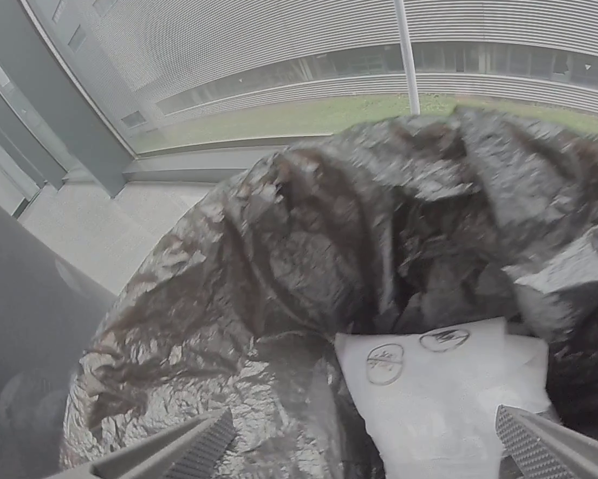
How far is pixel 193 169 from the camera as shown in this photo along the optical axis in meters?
0.651

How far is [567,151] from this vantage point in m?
0.066

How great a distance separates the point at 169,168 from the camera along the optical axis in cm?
72.2

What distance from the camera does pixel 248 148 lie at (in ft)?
1.947

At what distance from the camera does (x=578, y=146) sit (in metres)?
0.063

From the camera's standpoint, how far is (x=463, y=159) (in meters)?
0.094

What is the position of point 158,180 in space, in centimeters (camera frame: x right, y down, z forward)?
(-40.3, -17.0, 78.9)

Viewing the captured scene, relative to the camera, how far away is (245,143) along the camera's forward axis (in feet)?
1.983

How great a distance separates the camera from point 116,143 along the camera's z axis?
33.05 inches

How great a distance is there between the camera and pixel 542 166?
0.246 ft
